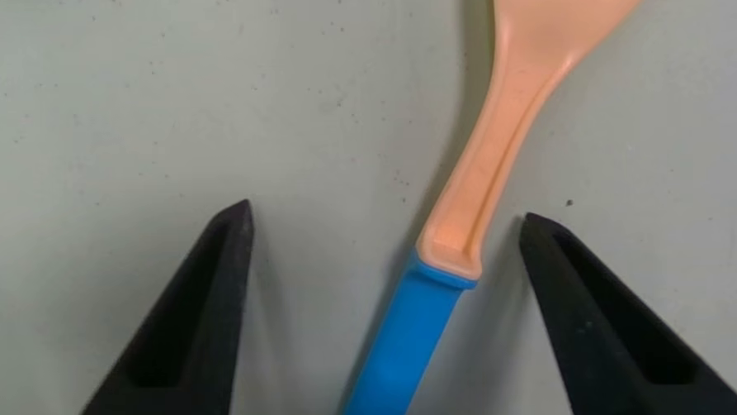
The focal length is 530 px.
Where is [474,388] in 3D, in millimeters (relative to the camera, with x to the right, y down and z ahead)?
(29, 49, 141)

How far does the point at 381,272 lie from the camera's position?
0.134 metres

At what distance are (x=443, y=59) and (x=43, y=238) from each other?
0.350 feet

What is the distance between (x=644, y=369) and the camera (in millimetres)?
89

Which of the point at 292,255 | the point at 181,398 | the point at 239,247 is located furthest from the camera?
the point at 292,255

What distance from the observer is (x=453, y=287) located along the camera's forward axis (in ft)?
0.395

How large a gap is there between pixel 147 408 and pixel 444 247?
7.1 centimetres

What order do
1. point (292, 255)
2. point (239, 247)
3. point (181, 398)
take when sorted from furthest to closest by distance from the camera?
point (292, 255) → point (239, 247) → point (181, 398)

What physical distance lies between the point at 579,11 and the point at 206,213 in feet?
0.306

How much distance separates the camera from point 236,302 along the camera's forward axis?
0.108 m

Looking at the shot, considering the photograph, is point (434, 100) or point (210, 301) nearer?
point (210, 301)

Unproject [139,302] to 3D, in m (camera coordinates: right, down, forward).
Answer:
(-0.059, 0.025, 0.134)

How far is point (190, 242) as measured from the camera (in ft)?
0.429

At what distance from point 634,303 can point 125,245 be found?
114 mm

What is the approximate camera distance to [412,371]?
0.129 m

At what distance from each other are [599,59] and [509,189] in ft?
0.114

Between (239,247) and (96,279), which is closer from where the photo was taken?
(239,247)

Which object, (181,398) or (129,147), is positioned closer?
(181,398)

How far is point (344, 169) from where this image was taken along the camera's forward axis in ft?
0.419

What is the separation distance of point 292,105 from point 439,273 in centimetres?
5.1

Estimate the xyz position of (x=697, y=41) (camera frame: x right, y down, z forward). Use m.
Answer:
(0.073, -0.037, 0.123)

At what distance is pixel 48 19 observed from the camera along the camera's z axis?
0.389 feet

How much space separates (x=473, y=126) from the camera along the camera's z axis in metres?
0.126
